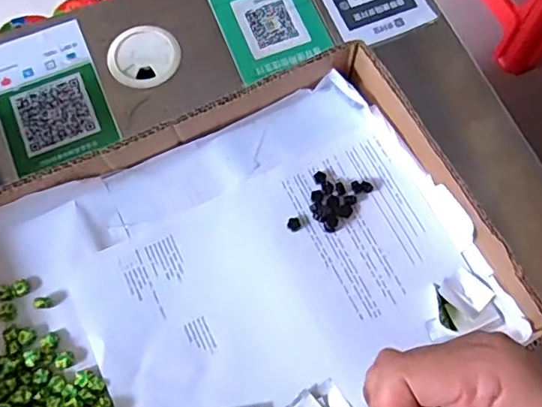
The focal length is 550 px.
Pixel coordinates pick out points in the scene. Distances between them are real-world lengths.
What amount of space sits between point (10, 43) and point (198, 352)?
348 millimetres

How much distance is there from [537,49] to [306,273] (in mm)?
1272

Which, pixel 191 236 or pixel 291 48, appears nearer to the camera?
pixel 191 236

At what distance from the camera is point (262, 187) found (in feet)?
1.59

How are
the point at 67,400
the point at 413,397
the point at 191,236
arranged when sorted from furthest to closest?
the point at 191,236 > the point at 67,400 > the point at 413,397

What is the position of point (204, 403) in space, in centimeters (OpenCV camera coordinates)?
(-4.9, 15.0, 43.3)

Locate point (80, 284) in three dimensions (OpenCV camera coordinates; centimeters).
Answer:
(-15.1, 6.3, 46.0)

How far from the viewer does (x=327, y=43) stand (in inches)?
21.32

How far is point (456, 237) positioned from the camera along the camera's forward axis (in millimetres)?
458

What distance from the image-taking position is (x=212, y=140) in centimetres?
49.6

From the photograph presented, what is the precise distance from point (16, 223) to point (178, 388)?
0.19 metres

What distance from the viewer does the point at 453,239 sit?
0.46 meters

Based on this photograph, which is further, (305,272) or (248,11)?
(248,11)

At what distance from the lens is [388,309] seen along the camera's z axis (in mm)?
446

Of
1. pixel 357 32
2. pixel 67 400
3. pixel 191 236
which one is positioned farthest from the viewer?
pixel 357 32

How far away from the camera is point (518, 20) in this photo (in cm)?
141.7

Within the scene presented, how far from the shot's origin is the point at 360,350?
43.9cm

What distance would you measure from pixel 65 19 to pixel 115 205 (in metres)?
0.21

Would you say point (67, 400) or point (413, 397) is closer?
point (413, 397)

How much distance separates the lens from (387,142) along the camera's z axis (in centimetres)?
48.8

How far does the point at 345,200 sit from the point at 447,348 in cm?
26.6

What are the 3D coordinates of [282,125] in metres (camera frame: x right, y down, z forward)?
(0.012, -0.071, 0.501)

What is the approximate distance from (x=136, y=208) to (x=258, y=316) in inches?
5.49
